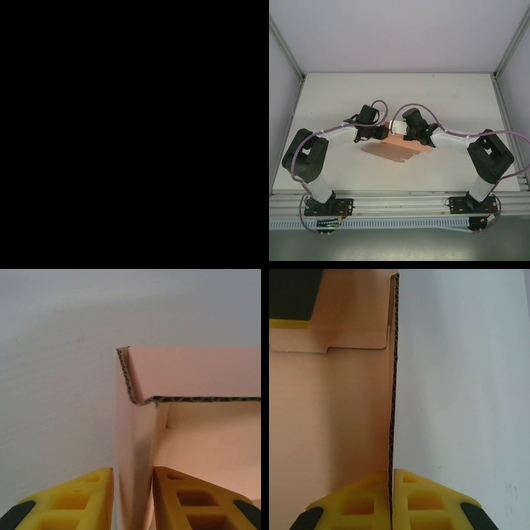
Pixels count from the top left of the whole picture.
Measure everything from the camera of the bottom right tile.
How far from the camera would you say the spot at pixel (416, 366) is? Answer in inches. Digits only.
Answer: 8.5
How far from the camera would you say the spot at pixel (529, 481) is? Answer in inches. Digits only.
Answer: 14.3
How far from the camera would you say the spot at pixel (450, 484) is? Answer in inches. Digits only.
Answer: 9.4
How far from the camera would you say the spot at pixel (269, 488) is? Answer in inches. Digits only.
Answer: 4.9
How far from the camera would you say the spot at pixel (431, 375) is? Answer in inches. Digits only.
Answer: 9.0
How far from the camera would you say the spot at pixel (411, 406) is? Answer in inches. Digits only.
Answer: 8.2
